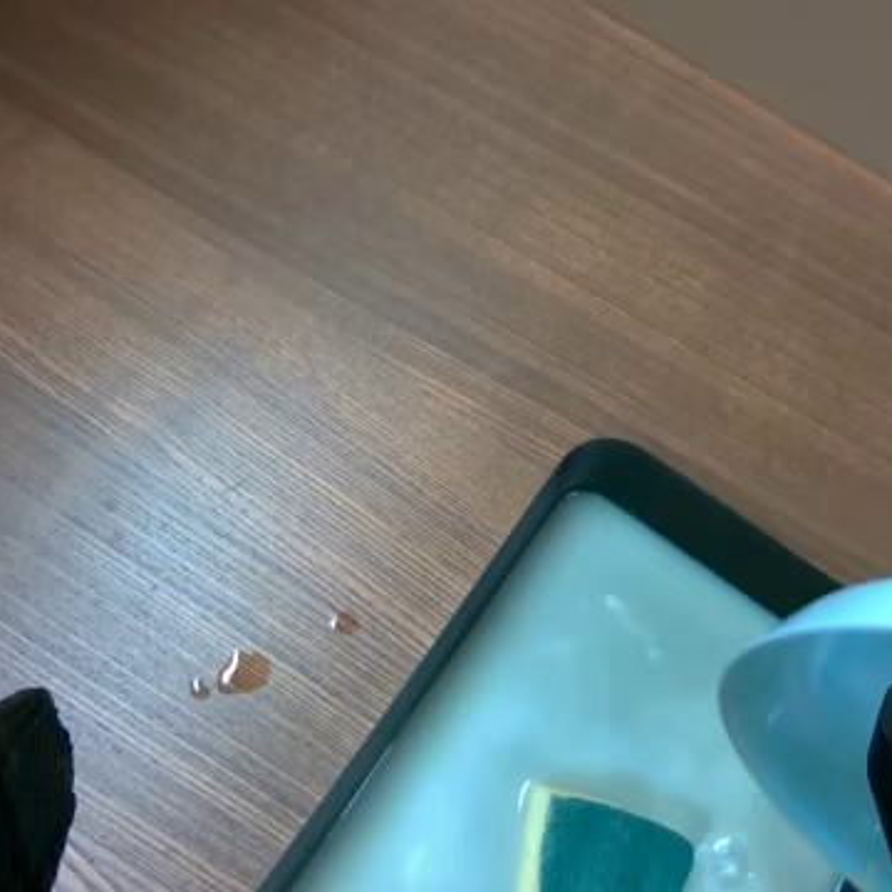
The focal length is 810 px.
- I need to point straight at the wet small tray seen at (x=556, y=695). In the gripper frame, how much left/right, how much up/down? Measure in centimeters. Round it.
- Right by 3 cm and down by 15 cm
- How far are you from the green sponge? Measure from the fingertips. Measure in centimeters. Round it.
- Approx. 21 cm
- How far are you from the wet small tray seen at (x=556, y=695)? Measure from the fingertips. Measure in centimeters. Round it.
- Approx. 23 cm
